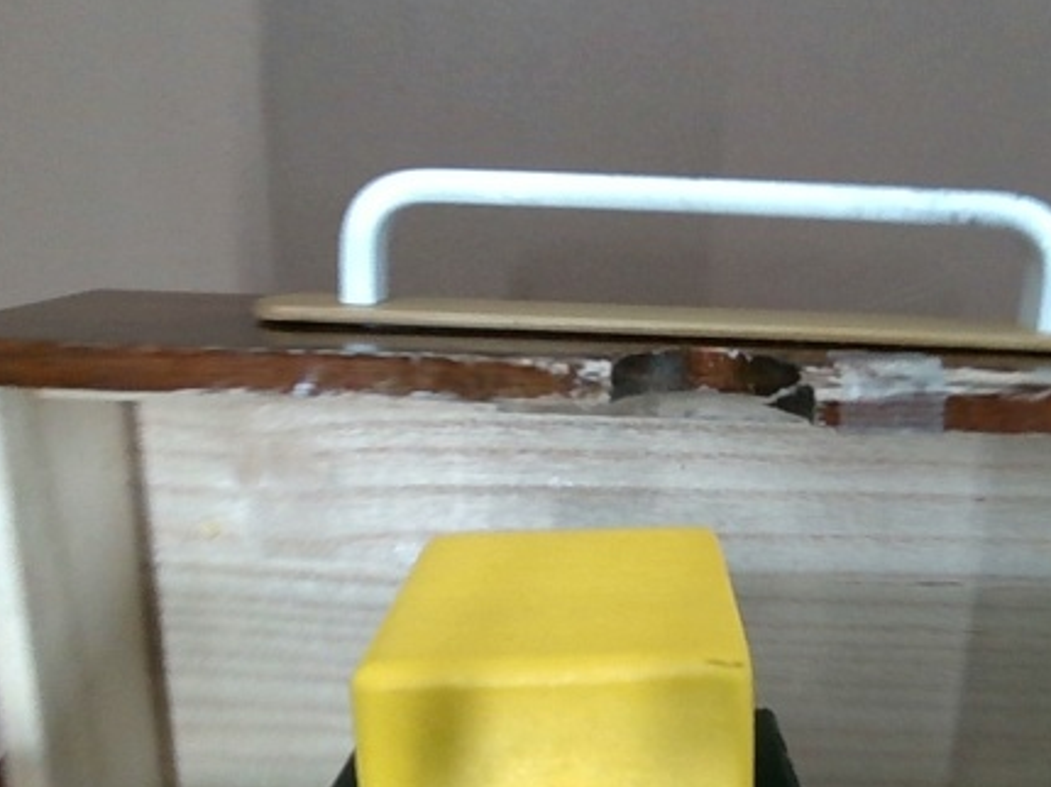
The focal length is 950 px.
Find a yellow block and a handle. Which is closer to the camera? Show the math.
Yellow block: at (551, 680), depth: about 11.5 cm
Handle: at (1035, 221), depth: about 20.4 cm
Compare the depths: 11.5 < 20.4
Closer: yellow block
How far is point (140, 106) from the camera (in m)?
0.339
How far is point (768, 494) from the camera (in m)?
0.258
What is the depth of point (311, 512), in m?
0.258
